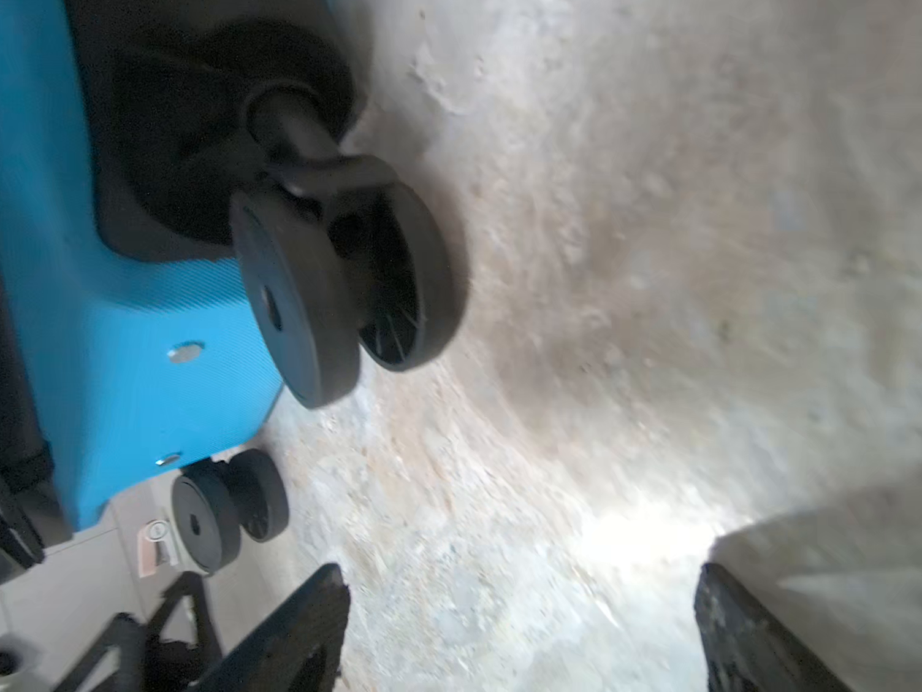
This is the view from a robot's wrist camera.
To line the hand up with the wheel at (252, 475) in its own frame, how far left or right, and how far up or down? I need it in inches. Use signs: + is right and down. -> (-6.2, 3.6)
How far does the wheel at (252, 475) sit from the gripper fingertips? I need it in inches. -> 9.0
